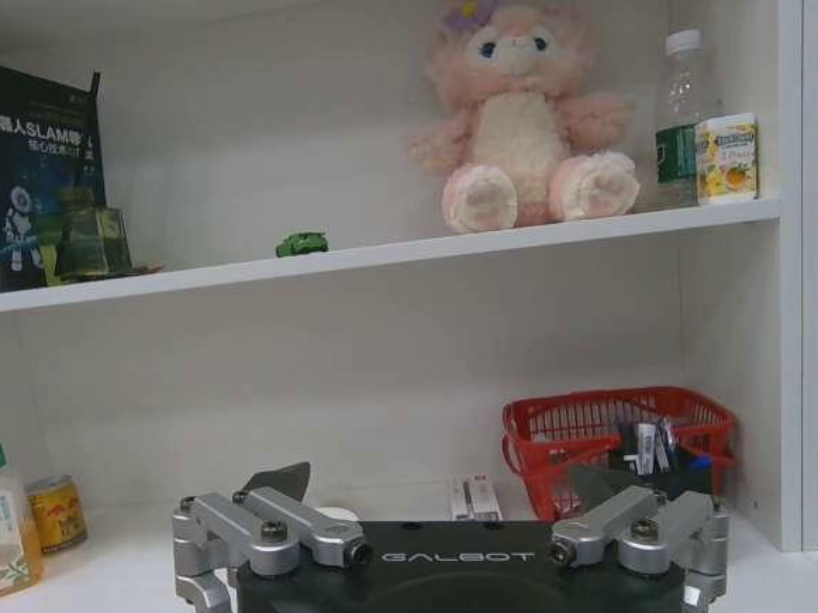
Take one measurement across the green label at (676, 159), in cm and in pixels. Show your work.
Actual size ≈ 5.3 cm
Edges: (675, 127), (677, 179)
Apparent size = √((677 − 675)² + (179 − 127)²) = 52 px
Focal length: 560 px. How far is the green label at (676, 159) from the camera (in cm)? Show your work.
Depth = focal length × actual size / apparent size = 560 × 5.3 / 52 = 57.1 cm
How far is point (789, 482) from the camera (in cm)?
53.2
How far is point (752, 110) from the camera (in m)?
0.52
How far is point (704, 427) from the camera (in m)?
0.59
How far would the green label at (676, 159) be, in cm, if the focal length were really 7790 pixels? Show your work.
Depth = focal length × actual size / apparent size = 7790 × 5.3 / 52 = 794.0 cm
